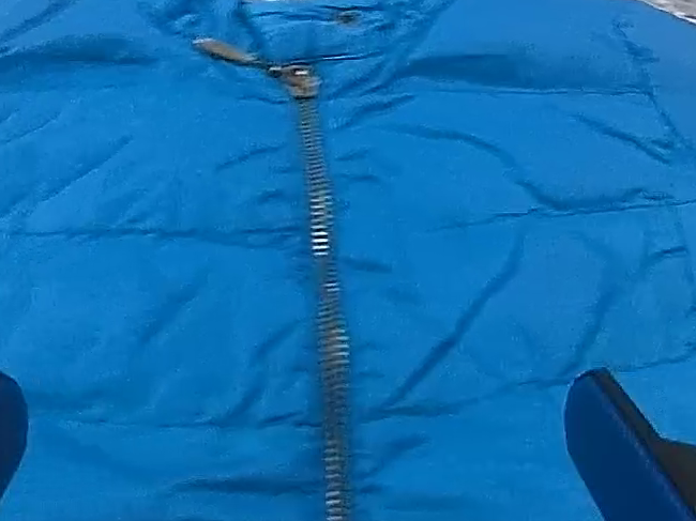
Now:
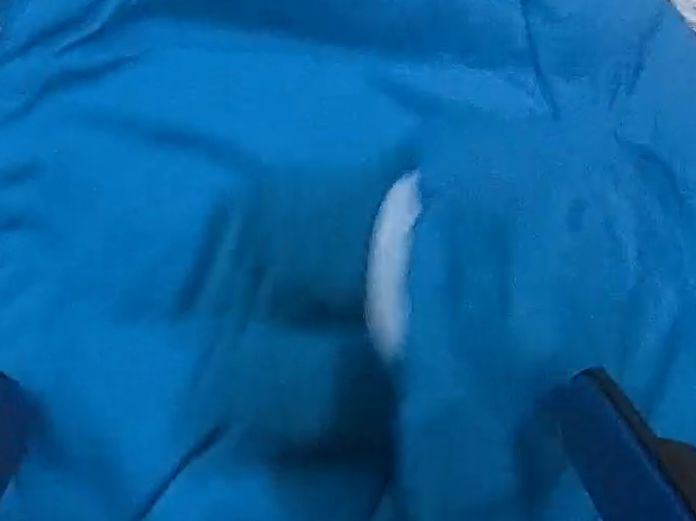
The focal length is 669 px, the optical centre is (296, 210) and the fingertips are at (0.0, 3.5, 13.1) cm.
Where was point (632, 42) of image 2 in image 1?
out of view
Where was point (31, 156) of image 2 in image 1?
[361, 147]
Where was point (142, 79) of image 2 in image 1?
[417, 107]
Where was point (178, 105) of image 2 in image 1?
[441, 119]
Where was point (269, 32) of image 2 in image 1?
[483, 82]
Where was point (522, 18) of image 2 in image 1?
[632, 63]
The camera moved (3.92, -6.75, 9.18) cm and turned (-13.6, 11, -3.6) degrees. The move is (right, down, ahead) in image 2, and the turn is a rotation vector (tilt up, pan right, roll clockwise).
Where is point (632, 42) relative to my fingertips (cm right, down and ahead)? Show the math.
Match in image 1: out of view, so can't triangulate
Depth ≈ 19.9 cm
Right of the camera ≈ 11.3 cm
Down from the camera ≈ -5.6 cm
Offset = (right, down, depth) − fingertips = (11.3, -5.6, 19.9) − (0.0, 3.5, 13.1) = (11.3, -9.1, 6.8) cm
Is that point where the fingertips would close? no
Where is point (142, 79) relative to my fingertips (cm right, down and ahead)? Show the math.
Match in image 1: (417, 107)
Lens distortion: small
Without the rotation = (417, 107) rotated by (13.6, -11, 3.6) degrees = (302, -58)
Parallax in x = 302 − 142 = 160 px
Pixels from centre = 302 − 296 = 6 px
Depth = (focal length × move right − pixels from centre × move ahead) ÷ parallax = (669 × 3.92 − 6 × 9.18) ÷ 160 = (2622.48 − 55.08) ÷ 160 = 2567.4 ÷ 160 = 16.0 cm
Right of the camera = (x − centre x) × depth ÷ focal length = (142 − 296) × 16.0 ÷ 669 = -3.7 cm
Down from the camera = (y − centre y) × depth ÷ focal length = (79 − 210) × 16.0 ÷ 669 = -3.1 cm
Offset = (right, down, depth) − fingertips = (-3.7, -3.1, 16.0) − (0.0, 3.5, 13.1) = (-3.7, -6.6, 2.9) cm
Is that point where the fingertips would close? no
